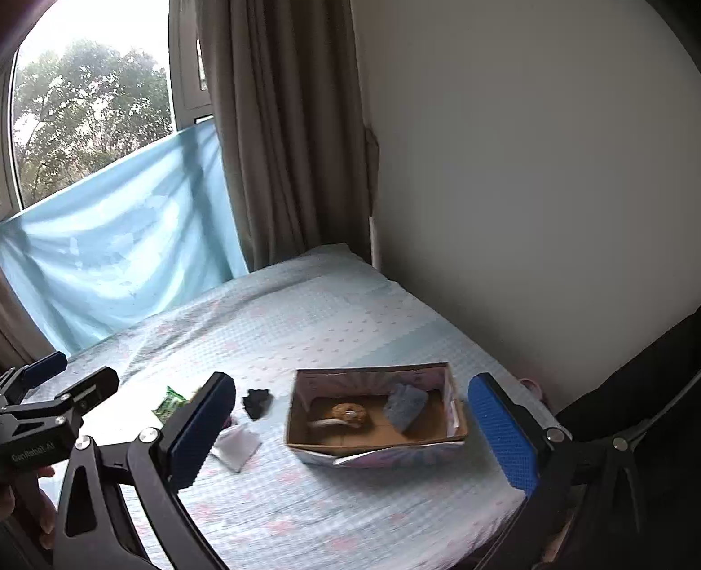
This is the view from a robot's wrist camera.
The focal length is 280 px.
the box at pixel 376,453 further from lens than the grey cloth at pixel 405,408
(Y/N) N
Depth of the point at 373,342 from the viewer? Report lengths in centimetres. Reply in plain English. I'd say 71.3 cm.
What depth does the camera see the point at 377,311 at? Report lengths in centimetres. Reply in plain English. 81.0 cm or so.
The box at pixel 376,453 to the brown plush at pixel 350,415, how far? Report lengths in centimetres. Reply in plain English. My estimate is 12.1 cm.
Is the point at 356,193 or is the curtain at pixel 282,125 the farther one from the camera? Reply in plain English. Probably the point at 356,193.
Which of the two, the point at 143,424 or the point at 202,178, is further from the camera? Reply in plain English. The point at 202,178 is more distant.
